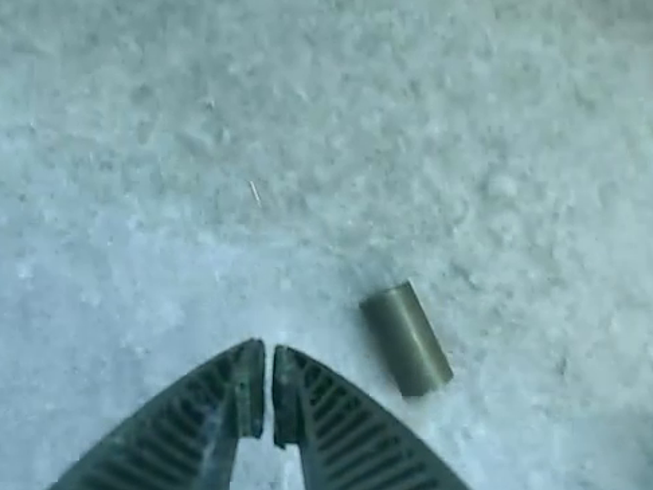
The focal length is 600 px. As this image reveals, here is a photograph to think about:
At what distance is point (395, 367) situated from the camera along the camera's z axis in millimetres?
191

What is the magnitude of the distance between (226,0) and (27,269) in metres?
0.114

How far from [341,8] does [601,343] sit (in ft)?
0.474

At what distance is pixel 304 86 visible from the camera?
209 millimetres

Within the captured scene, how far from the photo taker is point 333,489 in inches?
3.51

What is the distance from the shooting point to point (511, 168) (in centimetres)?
21.0

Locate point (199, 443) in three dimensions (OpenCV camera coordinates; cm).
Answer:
(-2.0, 3.1, 9.5)

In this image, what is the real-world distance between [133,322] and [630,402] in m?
0.167

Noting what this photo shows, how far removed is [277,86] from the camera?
209 mm

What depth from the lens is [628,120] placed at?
0.214 metres

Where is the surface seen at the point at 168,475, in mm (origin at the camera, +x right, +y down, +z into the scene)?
(-23, 34, 88)

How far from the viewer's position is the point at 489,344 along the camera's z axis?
0.670ft

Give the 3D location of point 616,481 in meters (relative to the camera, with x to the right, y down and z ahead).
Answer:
(0.095, 0.078, 0.202)

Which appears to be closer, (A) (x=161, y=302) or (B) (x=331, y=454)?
(B) (x=331, y=454)

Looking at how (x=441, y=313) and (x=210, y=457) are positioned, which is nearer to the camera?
(x=210, y=457)

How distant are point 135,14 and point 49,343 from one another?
0.115 m

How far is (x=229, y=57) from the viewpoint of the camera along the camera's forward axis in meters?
0.209

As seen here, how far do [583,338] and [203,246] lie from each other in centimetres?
13.1

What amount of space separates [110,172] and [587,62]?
16.9 centimetres

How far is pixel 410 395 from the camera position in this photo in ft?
0.624
